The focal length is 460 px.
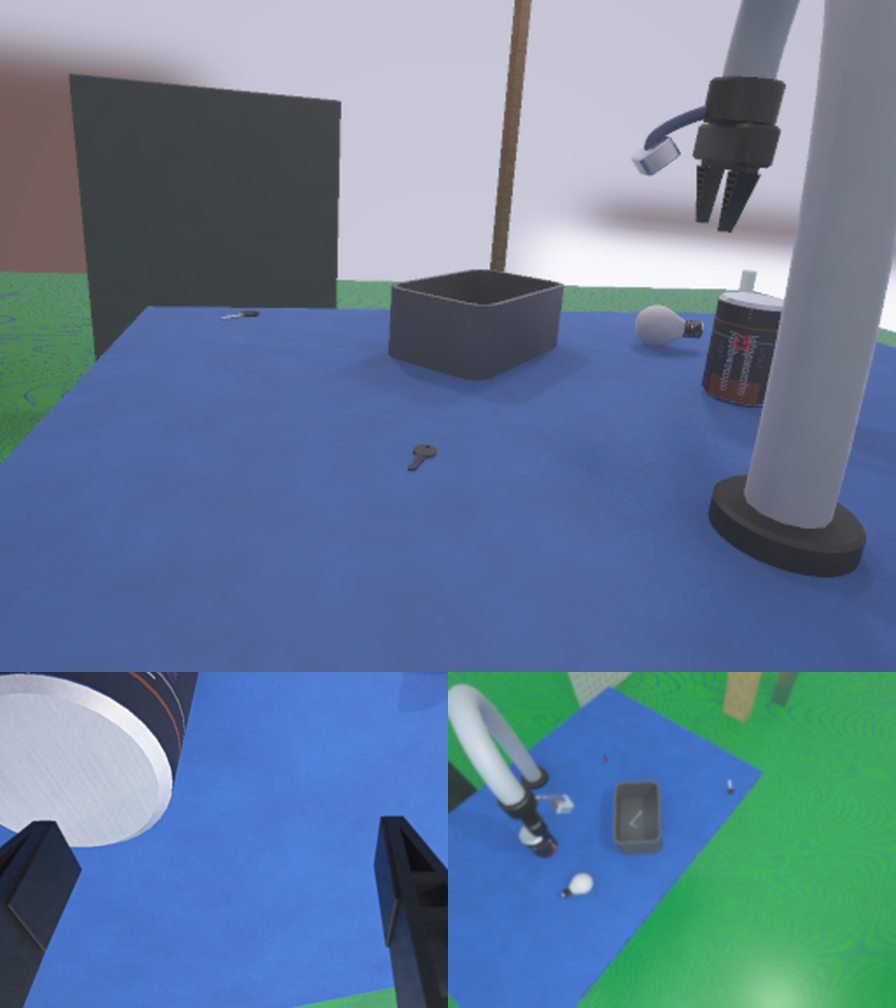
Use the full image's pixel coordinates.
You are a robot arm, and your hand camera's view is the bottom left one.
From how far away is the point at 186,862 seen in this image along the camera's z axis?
0.364 meters

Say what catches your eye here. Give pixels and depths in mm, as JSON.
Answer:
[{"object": "can", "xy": [79, 714], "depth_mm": 147}]

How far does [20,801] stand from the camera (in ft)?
0.575

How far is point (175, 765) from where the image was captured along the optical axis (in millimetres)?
176

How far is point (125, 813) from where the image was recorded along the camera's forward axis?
0.177 m

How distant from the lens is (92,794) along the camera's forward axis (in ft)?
0.561

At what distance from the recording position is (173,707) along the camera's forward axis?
0.178 metres

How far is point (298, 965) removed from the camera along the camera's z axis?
0.472 meters

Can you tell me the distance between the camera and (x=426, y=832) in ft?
1.071
